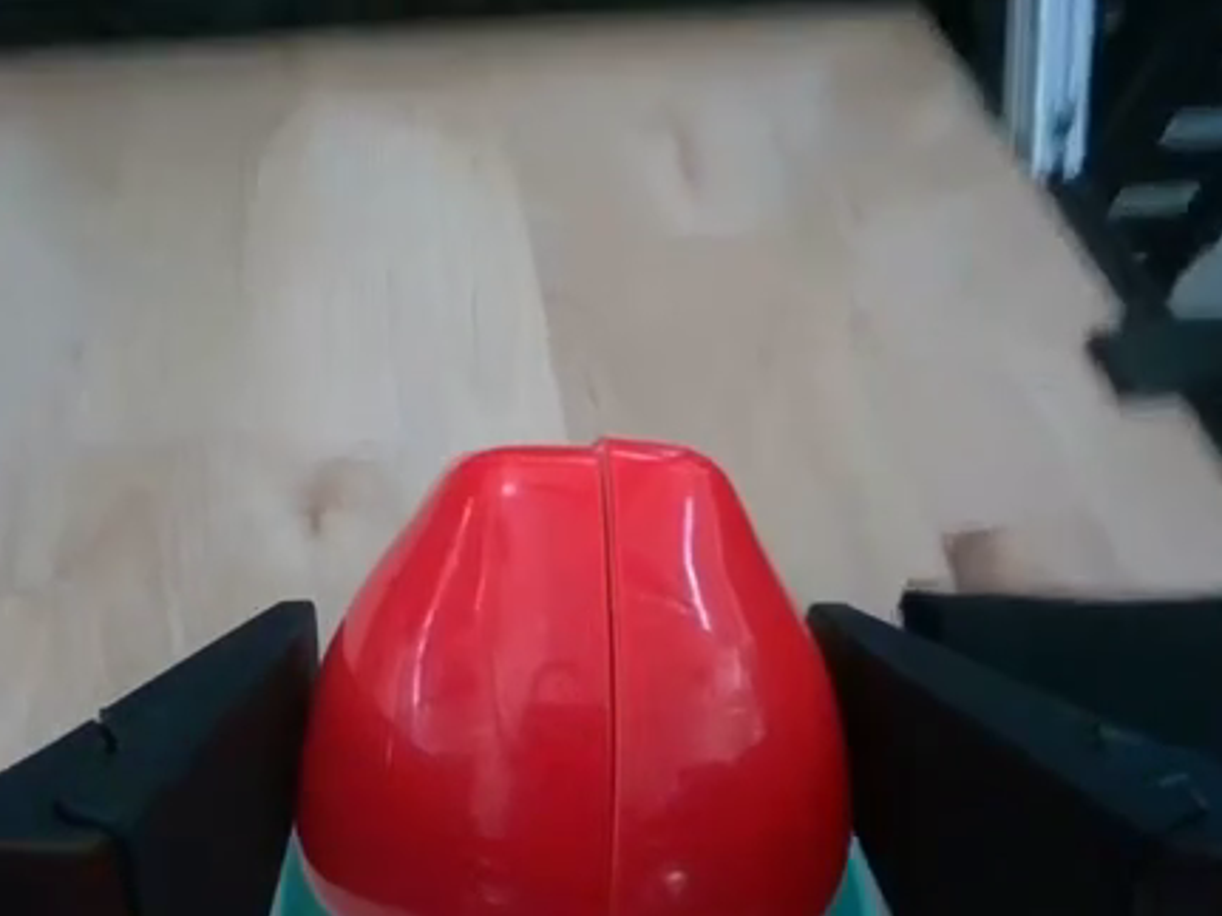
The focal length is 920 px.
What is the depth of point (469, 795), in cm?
8.0
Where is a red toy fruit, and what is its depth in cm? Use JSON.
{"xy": [576, 823], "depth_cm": 7.8}
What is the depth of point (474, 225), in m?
0.303
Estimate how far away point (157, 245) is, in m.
0.297
